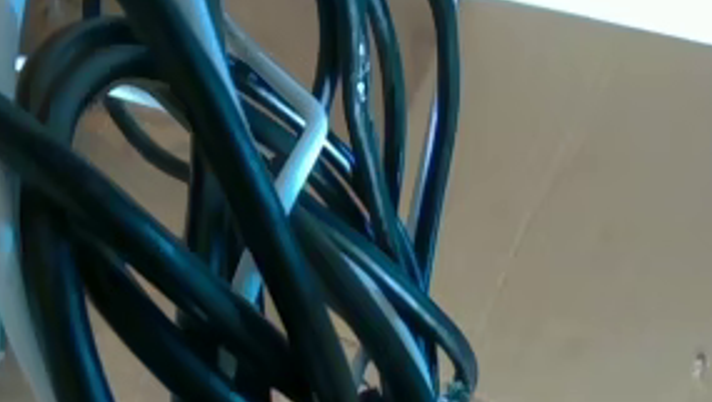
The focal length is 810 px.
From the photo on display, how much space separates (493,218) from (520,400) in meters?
0.188

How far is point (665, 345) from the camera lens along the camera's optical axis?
30.74 inches

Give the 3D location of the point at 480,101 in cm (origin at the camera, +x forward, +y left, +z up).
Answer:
(90.7, -13.2, 10.7)

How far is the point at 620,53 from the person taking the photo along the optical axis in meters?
0.875

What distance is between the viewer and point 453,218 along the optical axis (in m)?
0.878

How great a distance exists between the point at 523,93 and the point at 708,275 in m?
0.261

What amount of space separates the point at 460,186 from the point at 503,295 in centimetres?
12.7

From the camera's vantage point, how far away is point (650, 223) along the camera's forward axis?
817 millimetres

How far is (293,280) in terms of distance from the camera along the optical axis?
0.329 feet

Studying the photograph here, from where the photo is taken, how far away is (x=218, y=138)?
0.098 metres

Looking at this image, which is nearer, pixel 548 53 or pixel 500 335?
pixel 500 335

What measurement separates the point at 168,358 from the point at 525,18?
87.5 cm

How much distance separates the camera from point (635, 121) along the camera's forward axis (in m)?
0.850

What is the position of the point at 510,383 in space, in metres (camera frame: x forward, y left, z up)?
(0.813, -0.152, -0.182)

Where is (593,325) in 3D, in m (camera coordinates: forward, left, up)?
(0.806, -0.228, -0.122)

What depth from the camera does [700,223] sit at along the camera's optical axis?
2.632 ft

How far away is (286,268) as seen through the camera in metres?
0.100

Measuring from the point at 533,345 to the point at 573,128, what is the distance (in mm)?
228

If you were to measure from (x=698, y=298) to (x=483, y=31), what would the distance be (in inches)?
14.23
